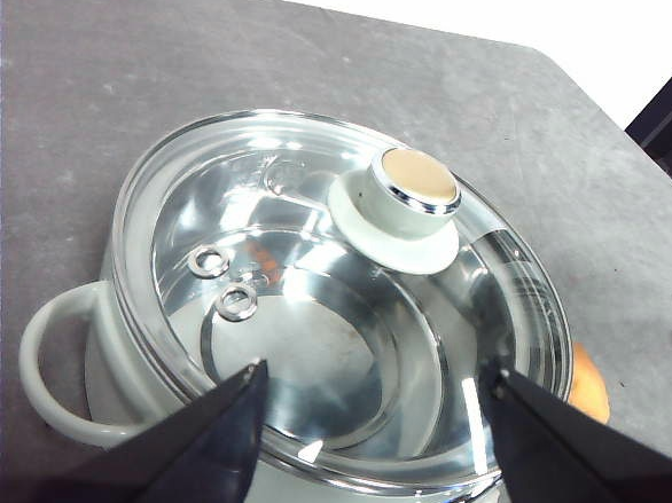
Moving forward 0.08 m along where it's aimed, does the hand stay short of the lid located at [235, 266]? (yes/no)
yes
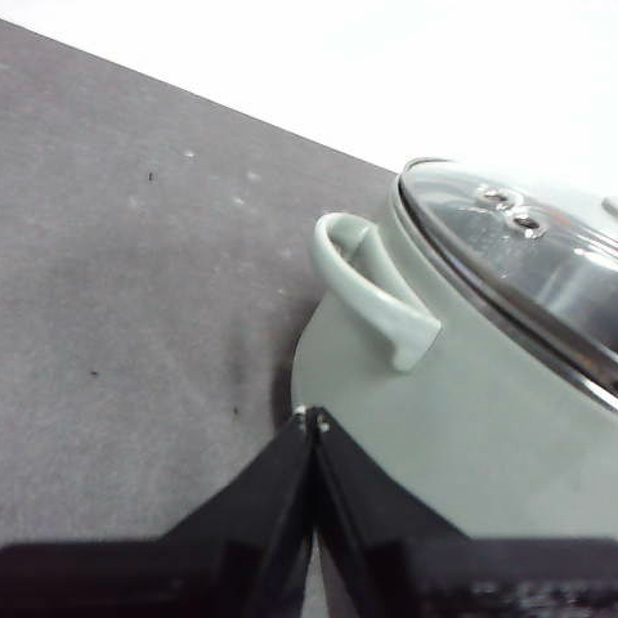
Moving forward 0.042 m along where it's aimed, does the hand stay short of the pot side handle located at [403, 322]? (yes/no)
yes
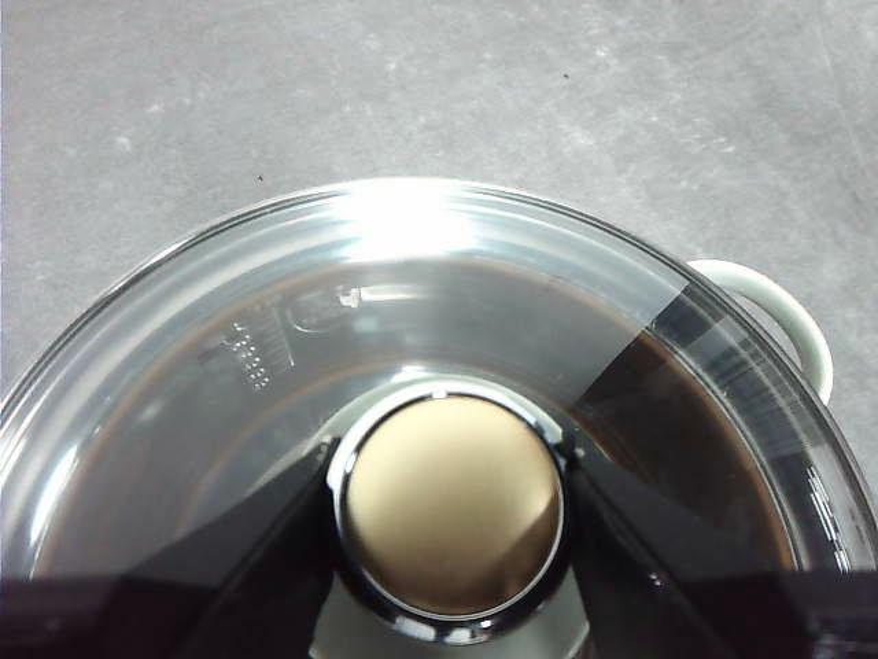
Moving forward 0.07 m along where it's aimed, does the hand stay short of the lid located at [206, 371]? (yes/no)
no
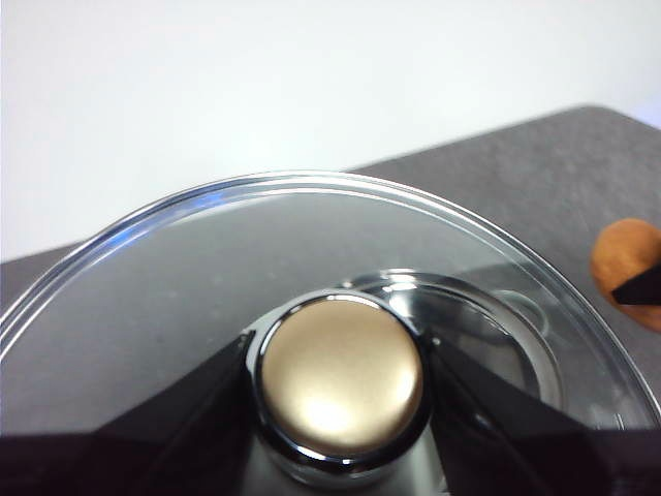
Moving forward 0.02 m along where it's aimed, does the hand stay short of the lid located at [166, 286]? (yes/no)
yes
